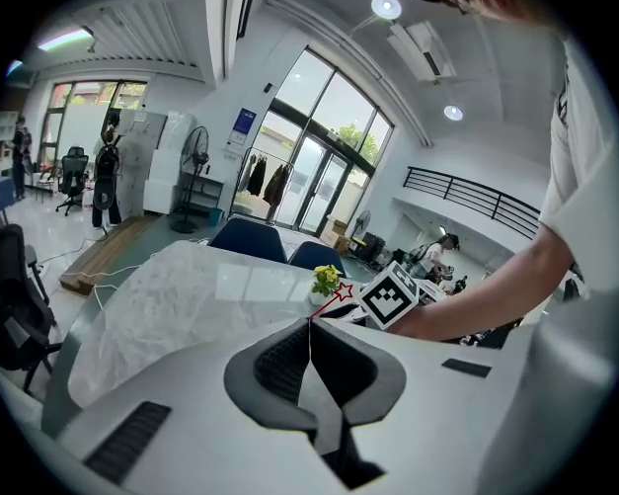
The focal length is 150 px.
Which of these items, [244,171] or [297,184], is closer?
[244,171]

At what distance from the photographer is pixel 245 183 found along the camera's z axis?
2.858 m

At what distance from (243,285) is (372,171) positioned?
19.014ft

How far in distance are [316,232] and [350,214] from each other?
5.026 feet

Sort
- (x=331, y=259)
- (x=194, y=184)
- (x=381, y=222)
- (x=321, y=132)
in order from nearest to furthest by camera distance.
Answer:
1. (x=331, y=259)
2. (x=194, y=184)
3. (x=321, y=132)
4. (x=381, y=222)

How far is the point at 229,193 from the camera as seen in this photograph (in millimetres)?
2964

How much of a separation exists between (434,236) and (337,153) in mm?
6897

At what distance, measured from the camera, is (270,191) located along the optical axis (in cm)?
321.7

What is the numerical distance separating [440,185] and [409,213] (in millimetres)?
2251

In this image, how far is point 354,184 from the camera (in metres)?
4.854

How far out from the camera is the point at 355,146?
4.142 metres

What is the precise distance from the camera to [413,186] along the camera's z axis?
500.3 centimetres

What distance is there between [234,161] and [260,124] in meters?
0.983

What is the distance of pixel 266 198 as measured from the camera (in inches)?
127.89

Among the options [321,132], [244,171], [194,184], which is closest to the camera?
[194,184]

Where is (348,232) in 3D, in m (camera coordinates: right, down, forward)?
(1.422, -0.548, 5.394)

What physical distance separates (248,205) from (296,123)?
2.426 metres

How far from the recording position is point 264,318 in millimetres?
438

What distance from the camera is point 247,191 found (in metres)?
2.922

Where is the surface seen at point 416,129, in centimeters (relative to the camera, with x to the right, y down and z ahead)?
(413.4, -456.2, 412.7)

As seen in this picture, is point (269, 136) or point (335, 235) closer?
point (269, 136)

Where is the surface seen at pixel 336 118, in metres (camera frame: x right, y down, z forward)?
(0.762, -3.715, 3.444)

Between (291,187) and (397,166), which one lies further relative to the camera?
(397,166)
